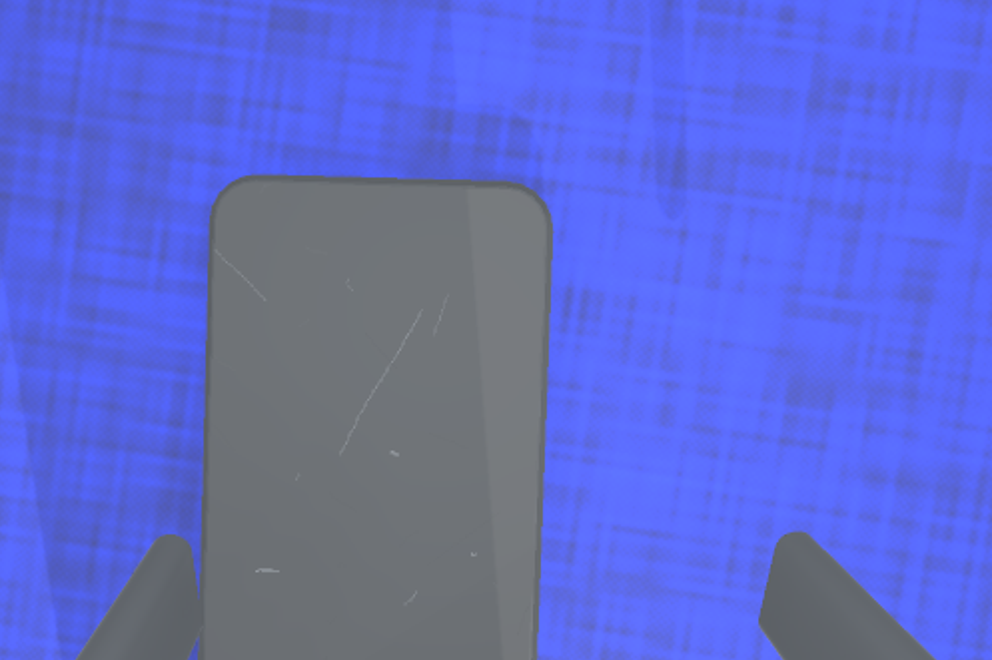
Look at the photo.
Prompt: How much space is there between your fingertips and the phone? Roughly is fine.
Response: 3 centimeters away.

Prompt: How much space is there between your fingertips and pixel <703, 234>? Roughly is fine.
Response: 8 centimeters away.

Prompt: How much space is there between your fingertips and pixel <803, 190>? Roughly is fine.
Response: 10 centimeters away.

